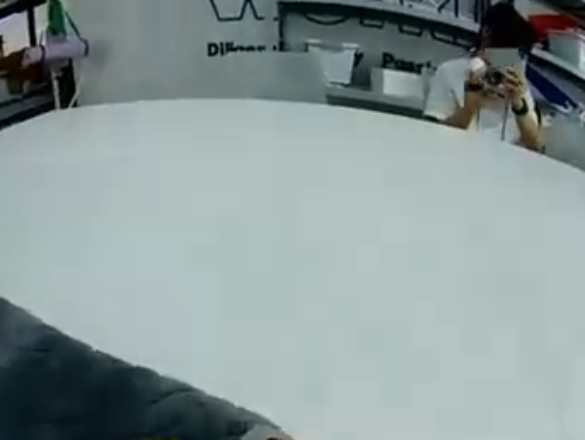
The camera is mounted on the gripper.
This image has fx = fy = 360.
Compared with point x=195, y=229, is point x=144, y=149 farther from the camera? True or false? true
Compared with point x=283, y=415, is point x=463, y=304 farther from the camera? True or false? true
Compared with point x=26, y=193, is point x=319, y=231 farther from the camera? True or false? false
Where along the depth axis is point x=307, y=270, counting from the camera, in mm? 272 mm
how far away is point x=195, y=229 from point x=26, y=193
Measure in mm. 277 mm
